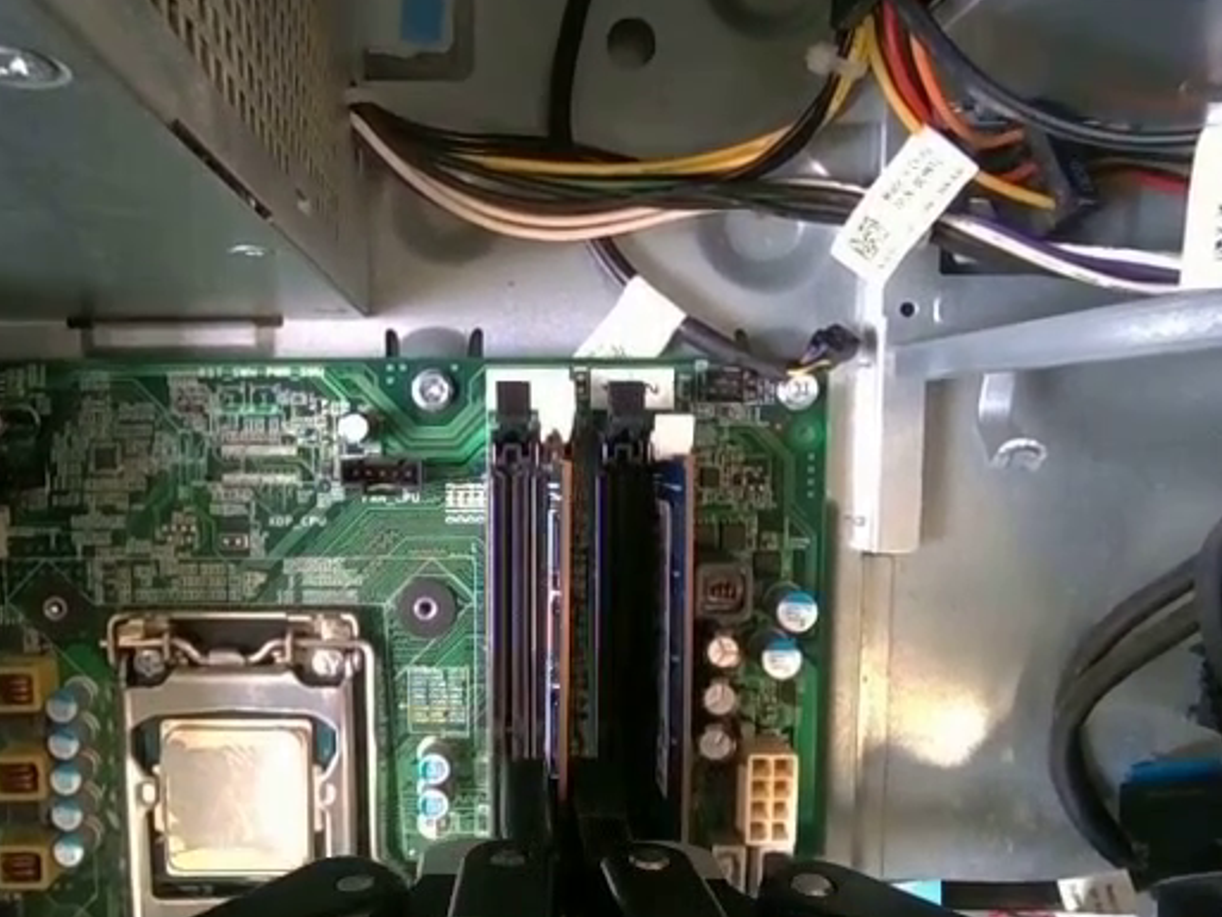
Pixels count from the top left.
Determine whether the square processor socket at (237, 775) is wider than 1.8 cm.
yes
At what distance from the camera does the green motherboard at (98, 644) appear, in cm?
Looks like 19.0 cm.
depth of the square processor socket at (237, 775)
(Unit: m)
Roughly 0.188 m.
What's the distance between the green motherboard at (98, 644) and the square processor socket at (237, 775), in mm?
It comes to 39 mm.
